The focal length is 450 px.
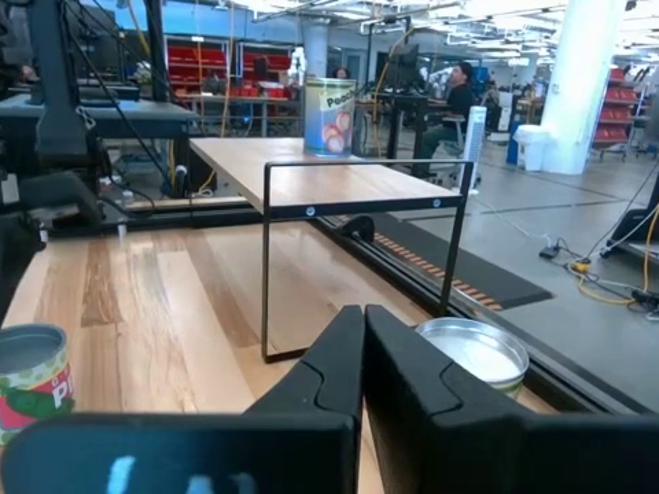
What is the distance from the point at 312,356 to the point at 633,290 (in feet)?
10.294

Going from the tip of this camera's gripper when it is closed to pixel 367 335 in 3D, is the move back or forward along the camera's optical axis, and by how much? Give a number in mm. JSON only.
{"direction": "back", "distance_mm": 20}

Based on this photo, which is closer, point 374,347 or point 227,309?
point 374,347

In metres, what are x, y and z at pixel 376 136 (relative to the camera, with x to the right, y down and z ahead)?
(0.407, -0.958, 3.904)

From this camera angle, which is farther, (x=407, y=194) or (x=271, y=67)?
(x=271, y=67)

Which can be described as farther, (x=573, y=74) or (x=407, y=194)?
(x=573, y=74)

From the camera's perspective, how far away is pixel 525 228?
365.7 centimetres

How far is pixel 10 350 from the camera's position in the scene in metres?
0.288

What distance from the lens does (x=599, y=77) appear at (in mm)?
3878

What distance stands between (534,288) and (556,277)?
0.280m

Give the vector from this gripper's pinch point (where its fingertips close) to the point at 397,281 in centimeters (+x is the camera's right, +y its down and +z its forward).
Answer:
(7.7, 2.5, 45.8)

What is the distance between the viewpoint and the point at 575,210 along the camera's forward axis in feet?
13.318

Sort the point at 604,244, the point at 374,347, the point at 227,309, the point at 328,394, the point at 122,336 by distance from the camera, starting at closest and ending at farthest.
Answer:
the point at 328,394 → the point at 374,347 → the point at 122,336 → the point at 227,309 → the point at 604,244

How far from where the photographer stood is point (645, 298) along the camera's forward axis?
2.554 meters

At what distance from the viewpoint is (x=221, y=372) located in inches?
15.03

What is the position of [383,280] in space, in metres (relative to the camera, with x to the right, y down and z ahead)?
(0.070, 0.044, 0.584)

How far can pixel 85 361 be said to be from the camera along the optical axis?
1.247 feet

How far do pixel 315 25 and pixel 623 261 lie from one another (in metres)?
3.154

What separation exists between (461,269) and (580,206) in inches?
82.90

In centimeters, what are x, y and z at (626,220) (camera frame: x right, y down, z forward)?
(201.9, -18.2, 306.5)

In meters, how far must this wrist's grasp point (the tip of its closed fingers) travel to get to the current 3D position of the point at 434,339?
0.178

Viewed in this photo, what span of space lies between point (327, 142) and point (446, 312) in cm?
26.3

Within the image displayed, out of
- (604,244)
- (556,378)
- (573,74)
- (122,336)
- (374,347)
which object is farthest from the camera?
(573,74)

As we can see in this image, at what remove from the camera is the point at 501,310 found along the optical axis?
234.2 cm

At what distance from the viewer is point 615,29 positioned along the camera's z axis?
12.355ft

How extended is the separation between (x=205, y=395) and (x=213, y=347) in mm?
67

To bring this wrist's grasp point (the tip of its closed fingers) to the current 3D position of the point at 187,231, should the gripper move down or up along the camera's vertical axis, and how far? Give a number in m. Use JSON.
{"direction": "up", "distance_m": 0.045}
